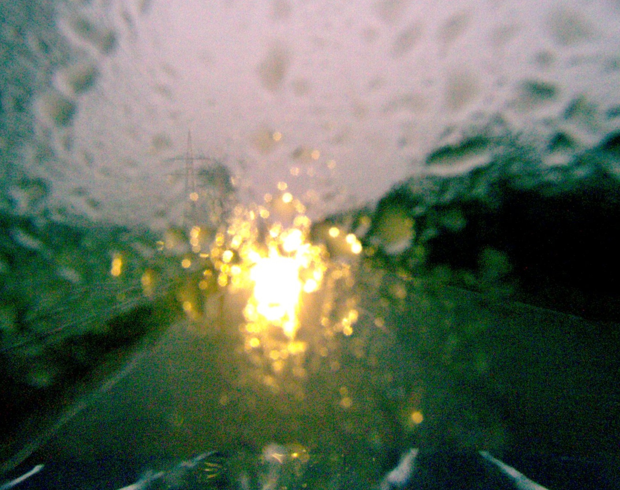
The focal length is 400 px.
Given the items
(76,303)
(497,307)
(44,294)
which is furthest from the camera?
(44,294)

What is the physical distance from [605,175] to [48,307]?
2598cm

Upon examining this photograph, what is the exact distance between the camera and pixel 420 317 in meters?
9.11

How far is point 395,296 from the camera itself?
1257 centimetres

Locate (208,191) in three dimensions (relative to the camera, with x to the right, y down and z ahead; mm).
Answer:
(-8224, -4279, 31861)

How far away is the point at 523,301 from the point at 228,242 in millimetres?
25607

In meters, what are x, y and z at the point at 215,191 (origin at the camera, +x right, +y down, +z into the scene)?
(-8.05, -4.45, 33.45)

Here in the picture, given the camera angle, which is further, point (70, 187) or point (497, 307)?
point (497, 307)

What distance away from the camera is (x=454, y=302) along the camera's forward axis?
11214 millimetres

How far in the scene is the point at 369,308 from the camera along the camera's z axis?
10600mm

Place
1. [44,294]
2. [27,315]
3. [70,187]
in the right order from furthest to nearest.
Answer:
[44,294] > [27,315] > [70,187]

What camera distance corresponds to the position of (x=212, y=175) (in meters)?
32.3

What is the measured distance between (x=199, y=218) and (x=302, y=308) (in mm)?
26038

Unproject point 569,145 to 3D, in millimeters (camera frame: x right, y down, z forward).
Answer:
(9674, -3721, 15944)

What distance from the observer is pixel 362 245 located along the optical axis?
51396 mm

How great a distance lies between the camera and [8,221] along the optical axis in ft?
21.9

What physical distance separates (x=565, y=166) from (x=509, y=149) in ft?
45.6

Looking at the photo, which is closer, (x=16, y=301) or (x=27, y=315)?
(x=27, y=315)

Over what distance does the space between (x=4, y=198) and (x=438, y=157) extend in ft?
112

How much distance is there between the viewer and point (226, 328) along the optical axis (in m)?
8.09

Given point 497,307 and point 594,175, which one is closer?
point 497,307

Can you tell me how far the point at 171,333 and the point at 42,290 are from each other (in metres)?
28.1

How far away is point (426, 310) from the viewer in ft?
32.9
